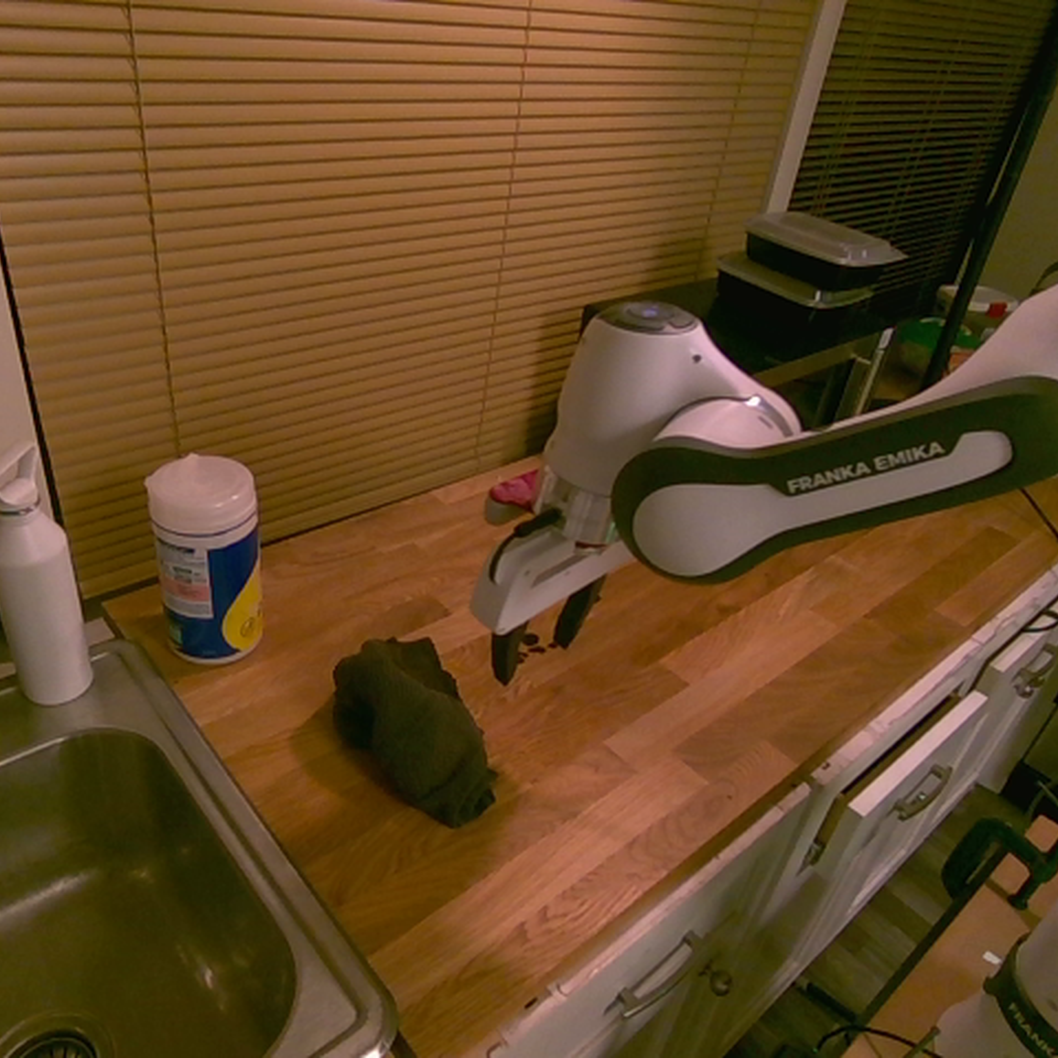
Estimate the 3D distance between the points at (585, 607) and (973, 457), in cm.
39.2
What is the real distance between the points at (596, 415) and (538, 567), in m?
0.128
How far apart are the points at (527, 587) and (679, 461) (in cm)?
19.0
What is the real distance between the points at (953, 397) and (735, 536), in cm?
13.7
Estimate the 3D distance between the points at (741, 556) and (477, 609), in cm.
22.9
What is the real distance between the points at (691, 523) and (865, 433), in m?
0.108
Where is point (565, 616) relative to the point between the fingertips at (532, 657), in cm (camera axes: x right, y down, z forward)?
3.2, -3.8, 0.9
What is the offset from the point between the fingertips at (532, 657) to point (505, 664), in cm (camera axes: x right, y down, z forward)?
-2.8, -0.2, -5.0
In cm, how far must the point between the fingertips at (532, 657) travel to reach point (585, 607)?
6.9
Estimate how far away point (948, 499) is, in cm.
48.7
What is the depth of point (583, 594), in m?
0.807
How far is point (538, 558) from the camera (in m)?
0.673
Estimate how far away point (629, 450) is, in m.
0.636
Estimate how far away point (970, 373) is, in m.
0.481
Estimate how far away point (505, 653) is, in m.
0.765
